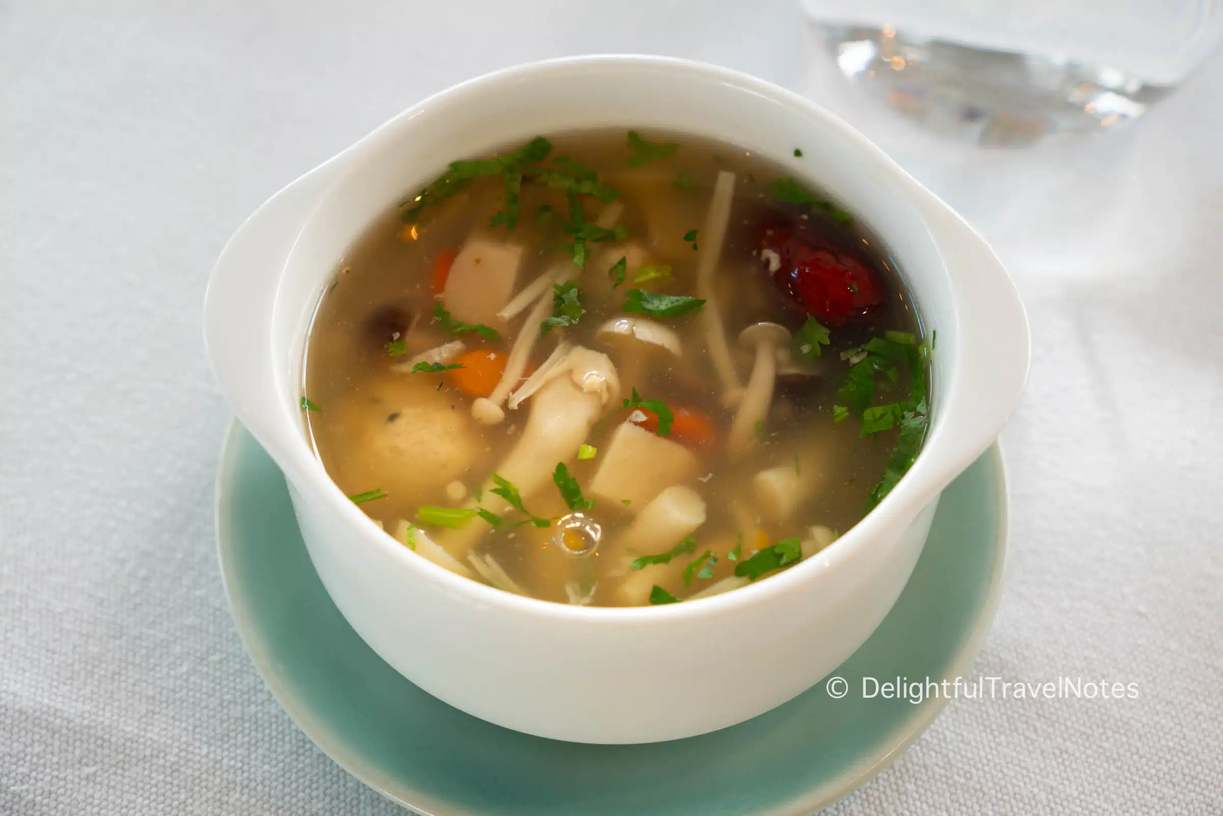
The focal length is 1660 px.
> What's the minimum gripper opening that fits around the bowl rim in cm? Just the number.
10.4
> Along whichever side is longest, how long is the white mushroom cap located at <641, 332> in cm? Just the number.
1.6
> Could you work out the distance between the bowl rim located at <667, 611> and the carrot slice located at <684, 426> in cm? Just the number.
7.1
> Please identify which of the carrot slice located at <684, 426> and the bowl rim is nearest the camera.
bowl rim
